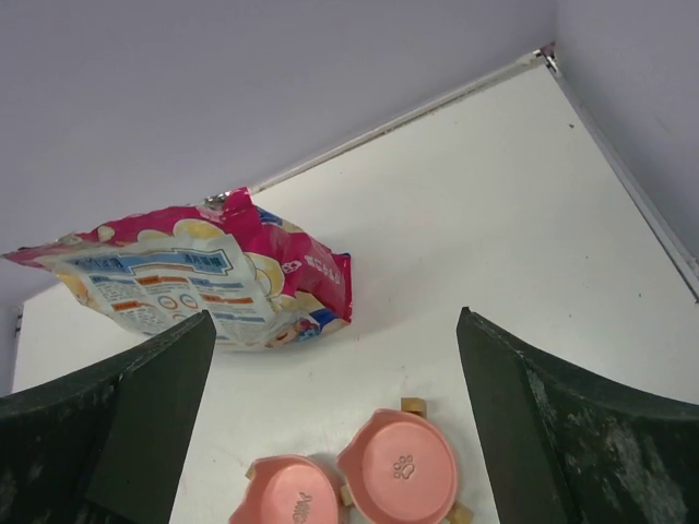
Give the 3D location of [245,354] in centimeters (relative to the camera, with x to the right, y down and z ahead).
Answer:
(-16.5, 13.9, 66.0)

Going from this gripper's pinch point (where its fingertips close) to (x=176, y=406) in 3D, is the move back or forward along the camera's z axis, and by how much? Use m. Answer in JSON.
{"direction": "back", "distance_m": 0.033}

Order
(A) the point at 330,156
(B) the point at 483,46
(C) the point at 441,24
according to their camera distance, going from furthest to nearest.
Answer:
(A) the point at 330,156 → (B) the point at 483,46 → (C) the point at 441,24

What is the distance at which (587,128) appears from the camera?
23.26 inches

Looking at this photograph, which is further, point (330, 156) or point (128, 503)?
point (330, 156)

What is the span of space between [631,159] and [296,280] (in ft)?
1.500

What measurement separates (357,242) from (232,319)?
0.242m

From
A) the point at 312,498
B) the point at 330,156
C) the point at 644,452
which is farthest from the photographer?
the point at 330,156

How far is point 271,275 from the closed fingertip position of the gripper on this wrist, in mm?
283

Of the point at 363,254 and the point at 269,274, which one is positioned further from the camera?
the point at 363,254

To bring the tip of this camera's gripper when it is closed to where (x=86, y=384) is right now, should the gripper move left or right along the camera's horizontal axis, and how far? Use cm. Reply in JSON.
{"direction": "left", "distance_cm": 4.7}

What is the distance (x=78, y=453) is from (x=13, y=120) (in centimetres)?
67.4

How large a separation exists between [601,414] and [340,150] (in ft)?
2.330

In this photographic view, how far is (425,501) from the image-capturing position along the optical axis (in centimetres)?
47.4

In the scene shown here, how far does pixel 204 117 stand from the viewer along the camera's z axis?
0.638 meters

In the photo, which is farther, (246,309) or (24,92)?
(24,92)

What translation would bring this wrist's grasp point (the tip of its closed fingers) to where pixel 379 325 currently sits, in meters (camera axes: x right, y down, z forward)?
(0.043, 0.065, 0.446)

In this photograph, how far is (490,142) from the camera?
0.636m

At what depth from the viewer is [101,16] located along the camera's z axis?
1.595 ft

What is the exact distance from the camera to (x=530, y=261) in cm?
55.1

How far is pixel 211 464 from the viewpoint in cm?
61.4

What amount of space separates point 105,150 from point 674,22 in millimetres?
721

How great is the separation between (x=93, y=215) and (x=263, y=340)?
450 mm

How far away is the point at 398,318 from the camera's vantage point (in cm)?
58.9

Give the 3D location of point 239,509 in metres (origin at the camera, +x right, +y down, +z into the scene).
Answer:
(-0.137, 0.297, 0.516)

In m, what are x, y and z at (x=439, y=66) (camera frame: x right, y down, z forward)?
(0.135, -0.308, 0.663)

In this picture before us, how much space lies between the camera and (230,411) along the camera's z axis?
633 millimetres
